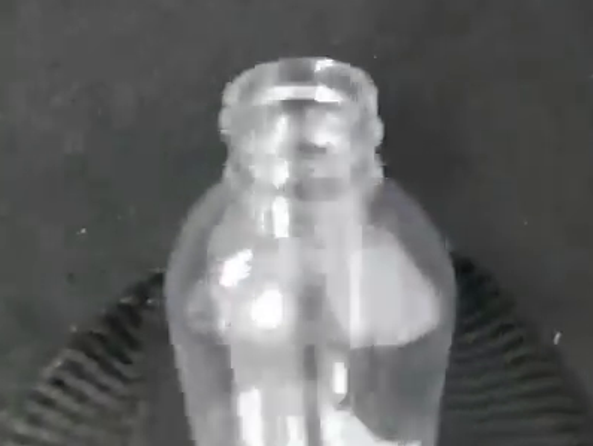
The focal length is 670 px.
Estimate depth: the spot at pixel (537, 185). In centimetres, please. 12.9 centimetres
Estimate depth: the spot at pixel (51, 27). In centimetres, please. 11.2 centimetres
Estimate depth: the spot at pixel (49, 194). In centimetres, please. 12.7 centimetres
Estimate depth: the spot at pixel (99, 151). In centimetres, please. 12.3 centimetres
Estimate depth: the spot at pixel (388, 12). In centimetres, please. 11.2 centimetres
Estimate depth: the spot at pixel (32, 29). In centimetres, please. 11.2 centimetres
